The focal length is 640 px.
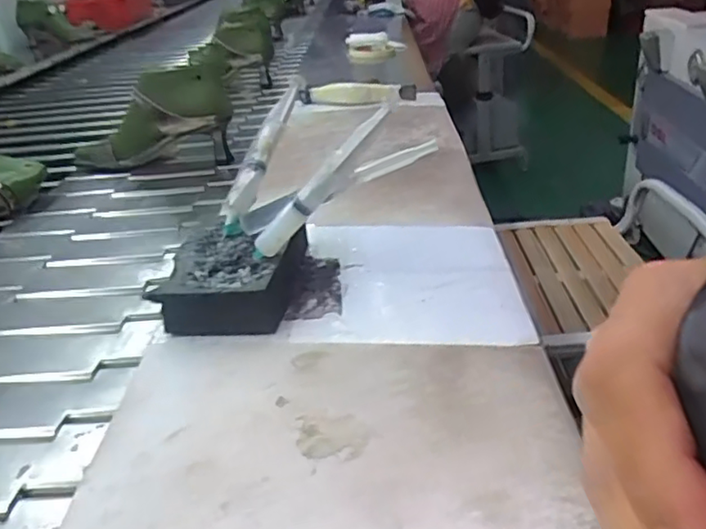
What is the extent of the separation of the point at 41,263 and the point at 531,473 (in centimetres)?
56.6

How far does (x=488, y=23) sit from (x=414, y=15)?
1.222 ft

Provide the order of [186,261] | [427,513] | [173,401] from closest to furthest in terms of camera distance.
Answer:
[427,513] → [173,401] → [186,261]

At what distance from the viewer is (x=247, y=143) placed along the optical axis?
1.026 meters

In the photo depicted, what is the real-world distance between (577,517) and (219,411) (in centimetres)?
19.0

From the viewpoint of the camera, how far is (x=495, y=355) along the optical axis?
14.99 inches

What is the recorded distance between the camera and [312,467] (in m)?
0.313

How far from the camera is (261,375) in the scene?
38.0 centimetres

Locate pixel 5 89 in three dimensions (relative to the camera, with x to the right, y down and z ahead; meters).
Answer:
(-0.860, -0.433, 1.583)

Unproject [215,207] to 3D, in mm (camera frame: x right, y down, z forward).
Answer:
(-165, -69, 769)

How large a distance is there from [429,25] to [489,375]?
7.018 ft

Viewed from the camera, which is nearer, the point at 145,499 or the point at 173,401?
the point at 145,499

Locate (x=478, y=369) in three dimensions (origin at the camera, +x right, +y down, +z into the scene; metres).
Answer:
(0.073, 0.061, 0.370)

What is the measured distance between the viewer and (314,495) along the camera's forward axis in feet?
0.979

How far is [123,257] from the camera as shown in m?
0.673

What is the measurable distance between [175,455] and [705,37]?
1.820m

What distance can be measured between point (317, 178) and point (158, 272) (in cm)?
30.2

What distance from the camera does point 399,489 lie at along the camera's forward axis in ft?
0.974

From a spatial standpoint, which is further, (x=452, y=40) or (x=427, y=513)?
(x=452, y=40)

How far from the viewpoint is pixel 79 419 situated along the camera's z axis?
44.4cm

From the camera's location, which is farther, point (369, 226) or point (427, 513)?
point (369, 226)

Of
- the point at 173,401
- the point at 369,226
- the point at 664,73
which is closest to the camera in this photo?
the point at 173,401

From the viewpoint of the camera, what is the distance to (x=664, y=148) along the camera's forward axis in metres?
1.741
